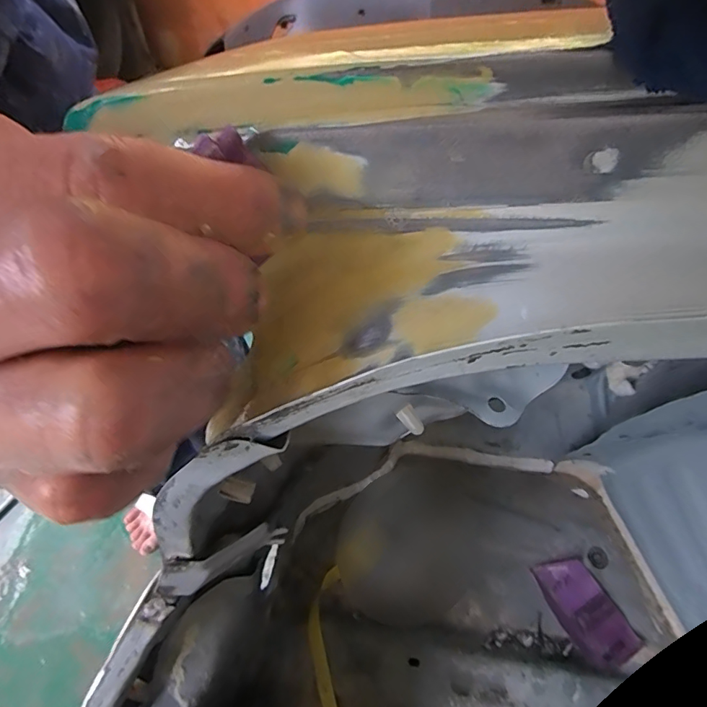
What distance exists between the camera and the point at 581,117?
0.100 m

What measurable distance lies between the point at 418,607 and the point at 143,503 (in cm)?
69.6

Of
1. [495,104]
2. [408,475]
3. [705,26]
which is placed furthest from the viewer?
[408,475]

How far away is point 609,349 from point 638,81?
54 mm

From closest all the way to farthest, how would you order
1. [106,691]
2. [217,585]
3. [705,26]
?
[705,26]
[106,691]
[217,585]

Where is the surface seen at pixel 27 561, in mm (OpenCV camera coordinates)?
(-667, 426, 964)

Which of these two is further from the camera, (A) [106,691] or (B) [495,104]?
(A) [106,691]

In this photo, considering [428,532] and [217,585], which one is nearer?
[217,585]

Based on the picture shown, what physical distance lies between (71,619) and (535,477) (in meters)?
0.928

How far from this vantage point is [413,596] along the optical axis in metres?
0.536

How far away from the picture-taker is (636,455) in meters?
0.520

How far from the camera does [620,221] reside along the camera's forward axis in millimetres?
111

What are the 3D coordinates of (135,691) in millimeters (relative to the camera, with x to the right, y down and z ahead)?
(-138, 214, 298)

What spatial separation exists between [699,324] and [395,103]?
7.6 centimetres

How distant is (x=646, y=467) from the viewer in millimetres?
510

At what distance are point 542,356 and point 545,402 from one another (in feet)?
1.828

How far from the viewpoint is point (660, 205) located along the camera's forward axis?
0.355 feet

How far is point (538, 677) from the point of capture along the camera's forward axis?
19.00 inches

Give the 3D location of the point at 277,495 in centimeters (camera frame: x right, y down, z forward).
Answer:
(-4.6, 8.7, 28.6)

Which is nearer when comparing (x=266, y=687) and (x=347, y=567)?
(x=266, y=687)

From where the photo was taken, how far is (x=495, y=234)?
0.119m

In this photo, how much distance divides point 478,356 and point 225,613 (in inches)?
12.20

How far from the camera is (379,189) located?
4.62 inches
